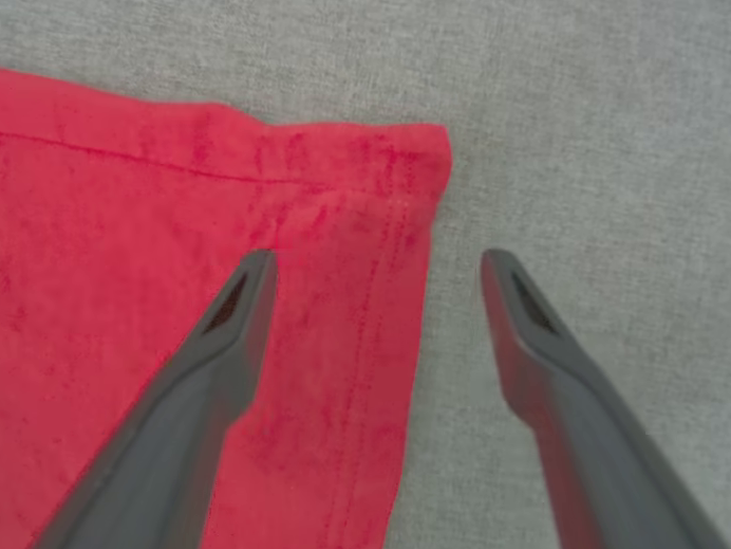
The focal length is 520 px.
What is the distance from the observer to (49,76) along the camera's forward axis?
14.7cm

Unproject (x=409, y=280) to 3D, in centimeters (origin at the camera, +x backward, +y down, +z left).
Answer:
(-15.6, 0.2, -1.3)

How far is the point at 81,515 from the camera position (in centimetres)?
6.0

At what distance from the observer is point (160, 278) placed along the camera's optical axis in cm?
15.0

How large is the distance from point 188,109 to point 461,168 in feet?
0.27

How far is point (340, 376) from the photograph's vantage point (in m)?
0.16

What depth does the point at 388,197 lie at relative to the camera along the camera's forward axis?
0.15m

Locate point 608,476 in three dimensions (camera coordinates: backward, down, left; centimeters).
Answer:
(-6.7, 2.6, -3.1)

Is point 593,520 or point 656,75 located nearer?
point 593,520

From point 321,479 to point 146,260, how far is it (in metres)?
0.08

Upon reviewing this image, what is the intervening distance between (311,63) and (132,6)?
2.21 inches

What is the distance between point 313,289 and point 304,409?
3.6cm

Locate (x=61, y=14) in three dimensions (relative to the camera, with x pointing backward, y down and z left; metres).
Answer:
(-0.147, -0.078, 0.091)

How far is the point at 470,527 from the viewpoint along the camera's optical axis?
16.7 cm

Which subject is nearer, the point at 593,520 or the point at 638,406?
the point at 593,520

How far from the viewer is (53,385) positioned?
0.15 meters

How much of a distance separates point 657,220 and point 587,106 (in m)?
0.04

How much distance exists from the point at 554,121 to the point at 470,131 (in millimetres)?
27

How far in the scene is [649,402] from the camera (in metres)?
0.17

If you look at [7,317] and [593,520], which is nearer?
[593,520]

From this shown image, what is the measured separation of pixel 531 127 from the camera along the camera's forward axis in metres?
0.16
